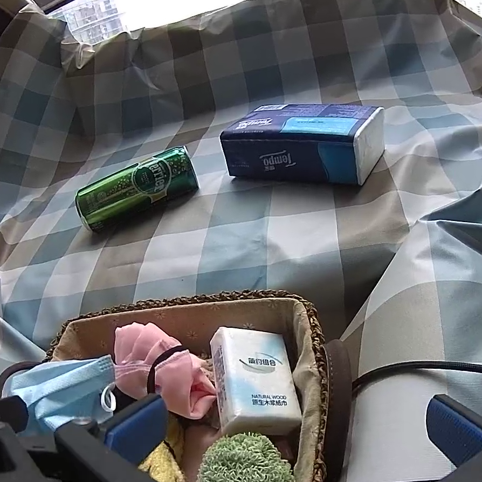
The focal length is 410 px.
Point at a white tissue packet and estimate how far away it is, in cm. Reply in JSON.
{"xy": [255, 379], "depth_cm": 27.0}
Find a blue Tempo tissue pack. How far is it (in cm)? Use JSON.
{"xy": [303, 144], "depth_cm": 38.8}
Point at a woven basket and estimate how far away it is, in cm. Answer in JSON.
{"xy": [317, 344], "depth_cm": 27.1}
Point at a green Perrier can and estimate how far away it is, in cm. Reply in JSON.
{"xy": [137, 186], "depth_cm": 41.6}
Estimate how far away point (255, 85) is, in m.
0.648
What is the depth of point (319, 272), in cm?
33.6
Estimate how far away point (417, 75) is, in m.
0.602
